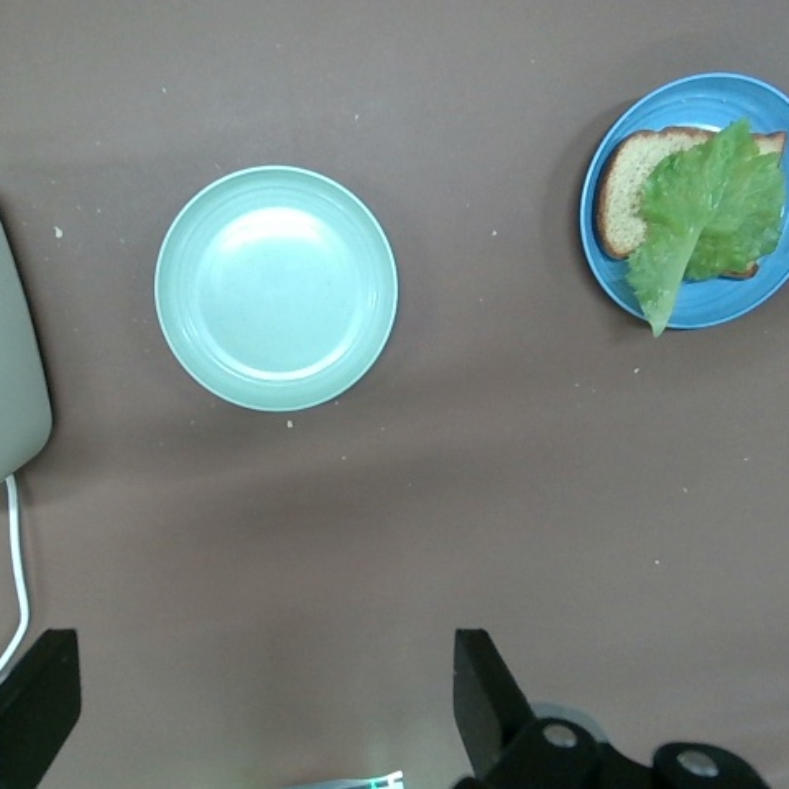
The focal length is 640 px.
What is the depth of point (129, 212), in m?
0.526
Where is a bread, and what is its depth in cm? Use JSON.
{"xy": [620, 226], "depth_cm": 51.5}
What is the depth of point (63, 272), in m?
0.536
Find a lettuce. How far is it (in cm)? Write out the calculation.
Location: (715, 196)
Endpoints: (628, 271), (778, 159)
Apparent size = √((778 - 628)² + (271 - 159)²) = 187 px
True size ≈ 14.3 cm
Distance from the camera = focal length · true size / apparent size = 640 · 14.3 / 187 = 48.9 cm
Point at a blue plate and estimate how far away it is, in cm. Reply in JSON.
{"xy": [704, 99], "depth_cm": 50.8}
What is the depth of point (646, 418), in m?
0.575
